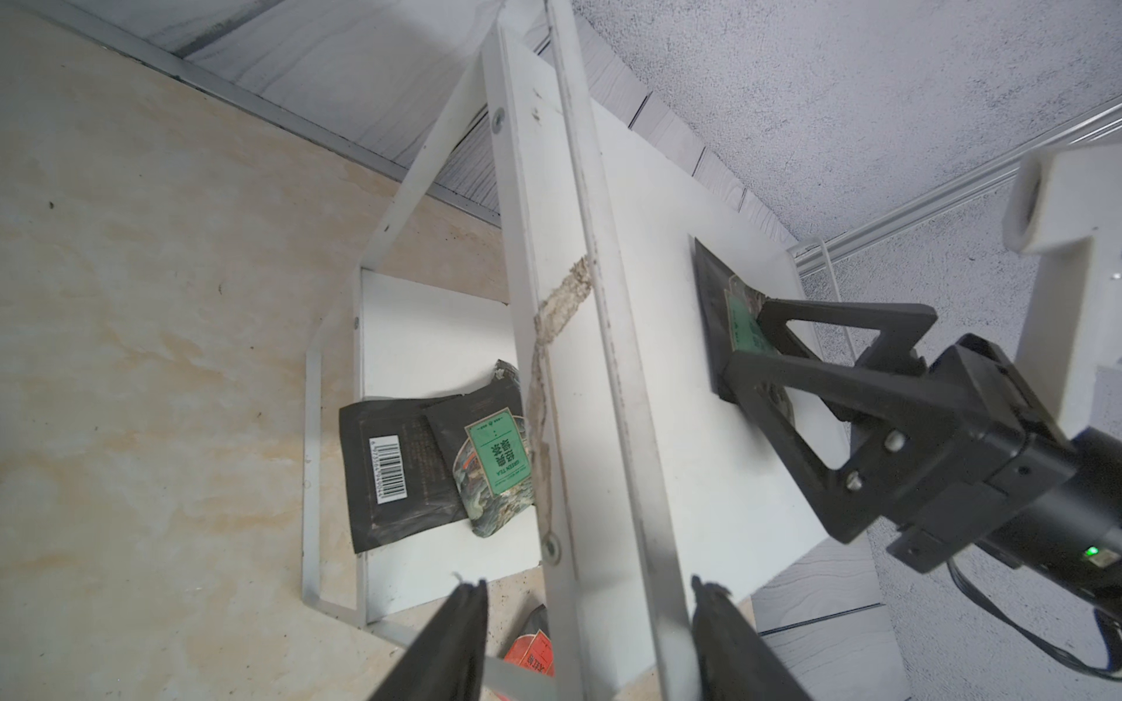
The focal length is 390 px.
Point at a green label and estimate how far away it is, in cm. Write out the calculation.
Pixel: (492, 434)
Endpoints: (486, 417), (515, 485)
Size in the image = sqrt((515 - 486)^2 + (485 - 417)^2) = 74 px
Real size ≈ 4.9 cm
Depth = focal length * real size / size in the image = 390 * 4.9 / 74 = 25.8 cm
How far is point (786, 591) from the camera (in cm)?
75.7
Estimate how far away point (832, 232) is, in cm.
74.3
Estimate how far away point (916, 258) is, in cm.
68.3
